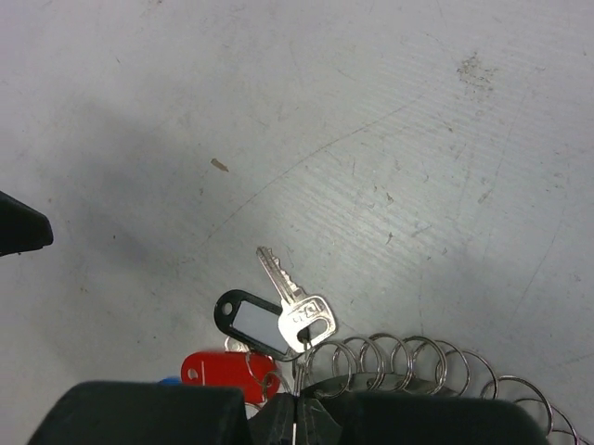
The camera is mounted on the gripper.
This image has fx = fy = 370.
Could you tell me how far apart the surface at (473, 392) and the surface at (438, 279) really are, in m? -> 0.042 m
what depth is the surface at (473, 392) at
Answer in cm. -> 13.1 cm
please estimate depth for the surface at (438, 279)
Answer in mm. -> 139 mm
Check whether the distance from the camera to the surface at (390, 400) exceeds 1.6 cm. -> yes
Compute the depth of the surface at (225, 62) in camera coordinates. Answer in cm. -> 18.3 cm
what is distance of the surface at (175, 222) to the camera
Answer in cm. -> 18.2 cm
